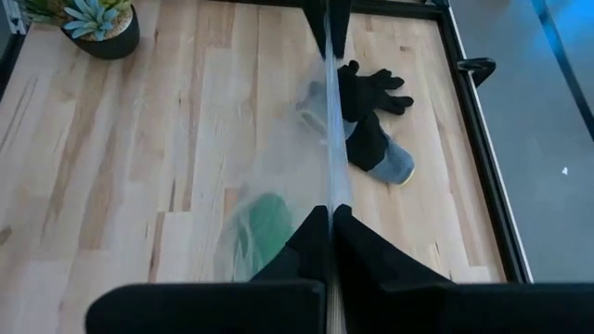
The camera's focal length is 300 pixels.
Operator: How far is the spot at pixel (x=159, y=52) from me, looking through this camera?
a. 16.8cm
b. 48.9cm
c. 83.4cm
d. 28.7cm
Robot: b
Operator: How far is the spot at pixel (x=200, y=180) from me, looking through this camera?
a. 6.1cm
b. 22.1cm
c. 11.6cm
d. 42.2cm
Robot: d
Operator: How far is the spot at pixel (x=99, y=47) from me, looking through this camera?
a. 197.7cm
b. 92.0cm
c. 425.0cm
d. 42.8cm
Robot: d
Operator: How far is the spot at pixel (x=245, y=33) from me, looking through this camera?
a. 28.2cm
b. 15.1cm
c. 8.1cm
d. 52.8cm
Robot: d
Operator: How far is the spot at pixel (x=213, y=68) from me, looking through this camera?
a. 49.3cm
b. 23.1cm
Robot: a
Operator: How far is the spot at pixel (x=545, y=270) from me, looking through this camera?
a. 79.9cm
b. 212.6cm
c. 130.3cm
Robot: c
